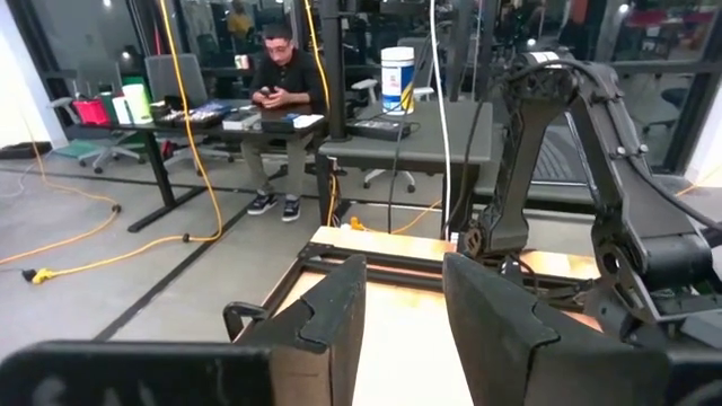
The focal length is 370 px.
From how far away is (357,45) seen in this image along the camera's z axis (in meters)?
3.35

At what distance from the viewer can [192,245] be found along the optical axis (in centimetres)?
253.2

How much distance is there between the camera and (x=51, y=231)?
2777 mm

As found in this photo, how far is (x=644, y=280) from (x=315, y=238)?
65.2 cm

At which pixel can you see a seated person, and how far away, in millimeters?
(282, 90), 2445 millimeters

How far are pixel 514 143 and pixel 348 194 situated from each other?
100.62 inches

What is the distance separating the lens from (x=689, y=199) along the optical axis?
2.70 meters

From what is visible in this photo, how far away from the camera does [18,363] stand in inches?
1.42

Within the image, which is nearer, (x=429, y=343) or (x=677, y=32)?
(x=429, y=343)

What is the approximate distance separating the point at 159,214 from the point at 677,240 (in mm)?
3233

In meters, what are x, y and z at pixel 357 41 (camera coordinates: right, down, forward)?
(-0.067, -1.519, 3.336)

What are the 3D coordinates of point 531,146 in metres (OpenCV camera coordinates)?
(0.236, -0.086, 0.513)

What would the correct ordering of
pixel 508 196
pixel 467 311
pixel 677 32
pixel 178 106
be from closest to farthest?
pixel 467 311, pixel 508 196, pixel 178 106, pixel 677 32

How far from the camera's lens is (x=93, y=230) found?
9.078ft

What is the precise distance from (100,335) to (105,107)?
4.672 ft

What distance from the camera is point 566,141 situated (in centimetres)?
117.1

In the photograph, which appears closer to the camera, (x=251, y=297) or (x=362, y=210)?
(x=251, y=297)

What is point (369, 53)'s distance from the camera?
337.6 centimetres
